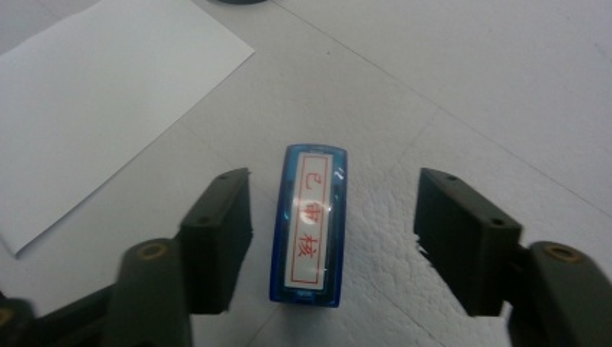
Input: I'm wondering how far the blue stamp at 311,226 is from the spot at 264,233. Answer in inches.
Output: 2.5 inches.
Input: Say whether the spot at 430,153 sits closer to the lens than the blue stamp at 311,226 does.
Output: No.
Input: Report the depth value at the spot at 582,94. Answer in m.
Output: 0.161 metres.
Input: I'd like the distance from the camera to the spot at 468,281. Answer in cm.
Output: 7.4 centimetres.
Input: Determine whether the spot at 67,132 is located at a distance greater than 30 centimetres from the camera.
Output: No.
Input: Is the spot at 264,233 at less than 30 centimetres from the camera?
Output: Yes.
